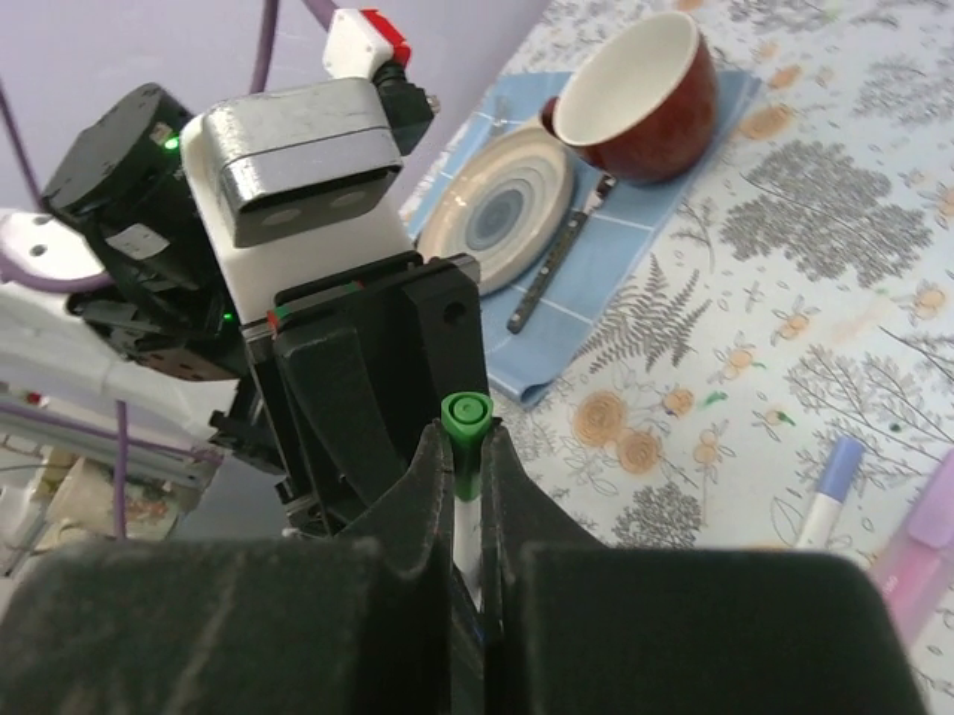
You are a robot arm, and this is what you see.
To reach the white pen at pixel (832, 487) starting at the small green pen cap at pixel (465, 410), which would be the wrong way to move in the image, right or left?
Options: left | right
left
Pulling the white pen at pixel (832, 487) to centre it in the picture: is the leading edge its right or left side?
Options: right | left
left
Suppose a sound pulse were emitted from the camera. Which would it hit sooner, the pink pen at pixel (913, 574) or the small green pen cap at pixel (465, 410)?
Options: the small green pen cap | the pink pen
the small green pen cap
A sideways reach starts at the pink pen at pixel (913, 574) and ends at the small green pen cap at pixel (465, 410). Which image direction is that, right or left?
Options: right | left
left
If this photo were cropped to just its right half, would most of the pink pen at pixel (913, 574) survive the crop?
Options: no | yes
yes
